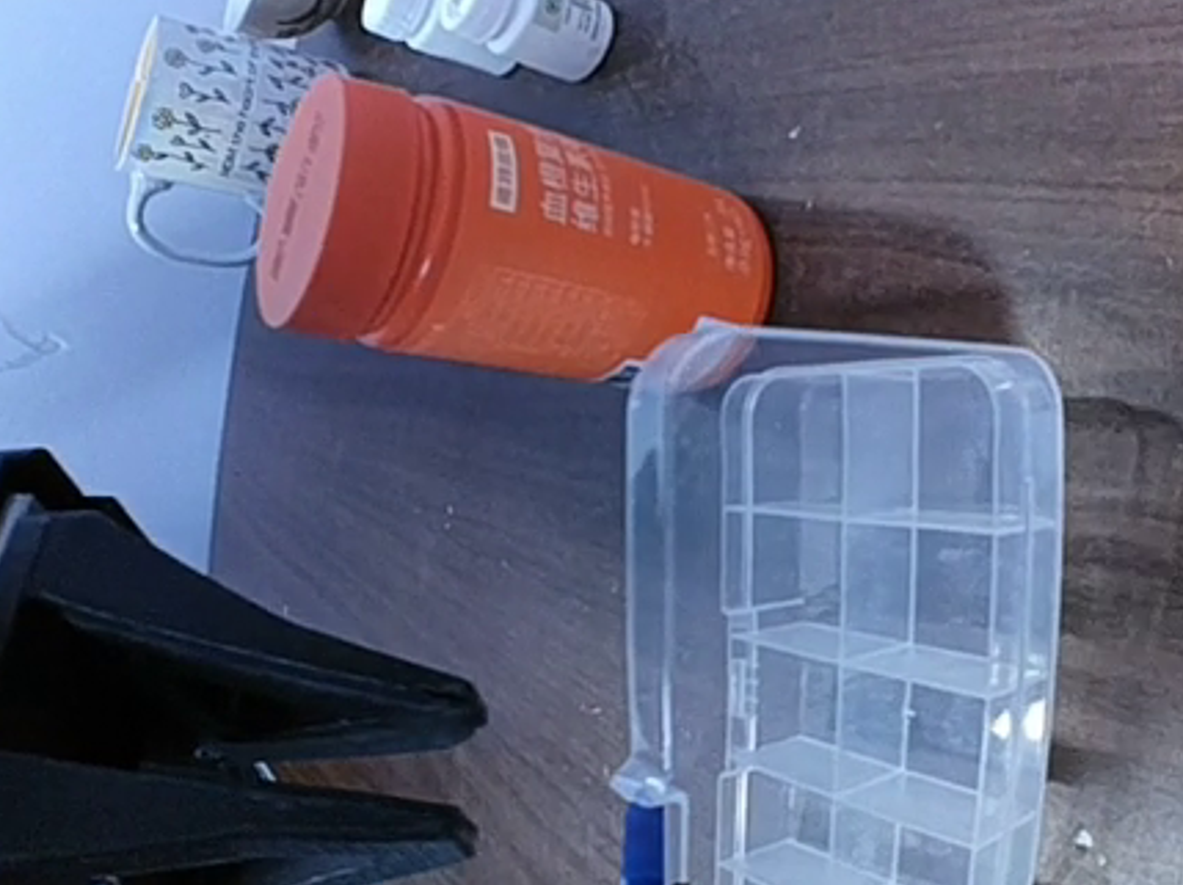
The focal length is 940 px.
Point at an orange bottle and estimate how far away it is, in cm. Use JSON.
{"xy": [445, 230], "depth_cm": 16.4}
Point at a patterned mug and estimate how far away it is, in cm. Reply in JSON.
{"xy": [213, 100], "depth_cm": 42.1}
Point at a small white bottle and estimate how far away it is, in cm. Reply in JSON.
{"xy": [530, 17], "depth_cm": 26.4}
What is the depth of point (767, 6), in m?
0.227
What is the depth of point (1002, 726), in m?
0.143
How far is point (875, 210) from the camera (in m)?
0.194
